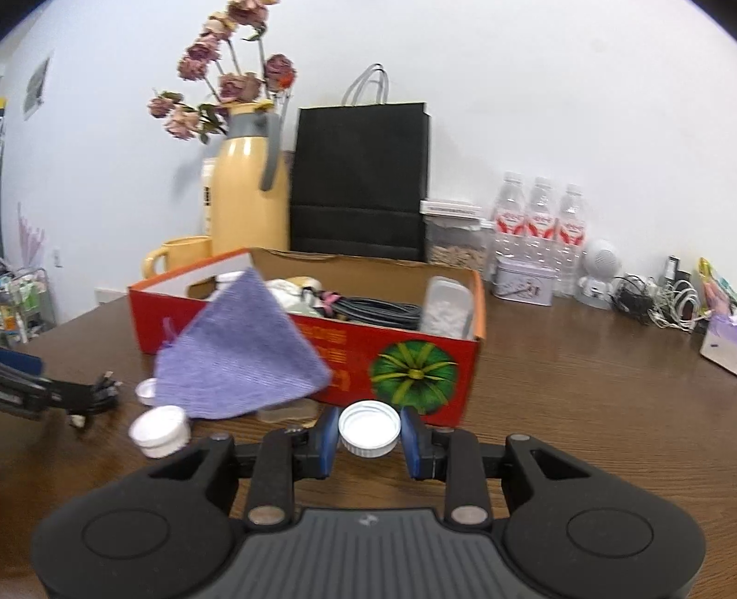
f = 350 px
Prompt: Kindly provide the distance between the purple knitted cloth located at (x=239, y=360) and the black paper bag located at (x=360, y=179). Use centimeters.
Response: About 44.3 cm, straight-line.

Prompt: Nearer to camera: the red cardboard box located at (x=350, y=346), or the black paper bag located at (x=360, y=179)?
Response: The red cardboard box, by the look of it.

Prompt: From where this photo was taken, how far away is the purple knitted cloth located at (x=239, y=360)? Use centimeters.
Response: Estimated at 25.2 cm.

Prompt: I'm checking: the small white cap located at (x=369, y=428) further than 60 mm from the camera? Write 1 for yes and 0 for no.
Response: 1

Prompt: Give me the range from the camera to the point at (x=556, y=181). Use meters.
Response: 0.593 m or so.

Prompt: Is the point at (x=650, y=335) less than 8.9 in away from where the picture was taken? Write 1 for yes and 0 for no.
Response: 0

